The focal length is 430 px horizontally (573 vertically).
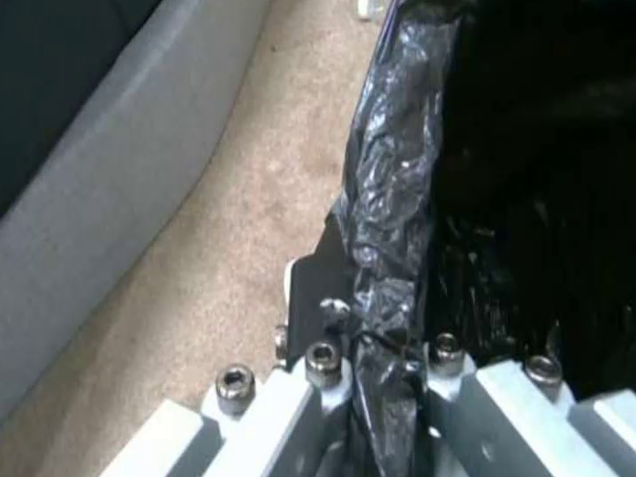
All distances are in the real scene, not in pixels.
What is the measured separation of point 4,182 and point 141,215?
0.176m

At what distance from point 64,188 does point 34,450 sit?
0.217m

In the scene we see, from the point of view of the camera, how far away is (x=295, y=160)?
61.4 centimetres

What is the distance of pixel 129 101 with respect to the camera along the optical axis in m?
0.468

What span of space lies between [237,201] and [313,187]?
0.105 m

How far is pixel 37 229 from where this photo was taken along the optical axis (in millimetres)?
415

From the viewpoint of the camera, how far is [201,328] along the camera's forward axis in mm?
496

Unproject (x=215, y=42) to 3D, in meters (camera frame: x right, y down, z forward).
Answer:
(-0.143, -0.206, 0.601)

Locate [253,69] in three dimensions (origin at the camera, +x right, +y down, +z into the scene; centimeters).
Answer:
(-11.2, -21.8, 74.1)

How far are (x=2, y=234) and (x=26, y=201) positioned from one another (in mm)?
31

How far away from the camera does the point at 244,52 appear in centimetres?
70.3

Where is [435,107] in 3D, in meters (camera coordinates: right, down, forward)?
(0.031, -0.026, 0.115)

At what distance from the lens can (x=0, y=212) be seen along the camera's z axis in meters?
0.373

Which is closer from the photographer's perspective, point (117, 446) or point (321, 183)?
point (117, 446)

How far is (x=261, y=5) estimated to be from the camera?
762mm

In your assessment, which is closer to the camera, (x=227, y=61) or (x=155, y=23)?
(x=155, y=23)

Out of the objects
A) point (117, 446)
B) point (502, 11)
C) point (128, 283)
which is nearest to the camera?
point (502, 11)

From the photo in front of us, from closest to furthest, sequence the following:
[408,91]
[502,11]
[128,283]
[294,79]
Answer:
[408,91] < [502,11] < [128,283] < [294,79]

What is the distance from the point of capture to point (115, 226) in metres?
0.504

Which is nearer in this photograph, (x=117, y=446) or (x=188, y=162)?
(x=117, y=446)

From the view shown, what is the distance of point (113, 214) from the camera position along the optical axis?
493mm

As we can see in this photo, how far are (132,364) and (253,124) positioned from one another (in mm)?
322

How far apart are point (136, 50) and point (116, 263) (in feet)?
0.636
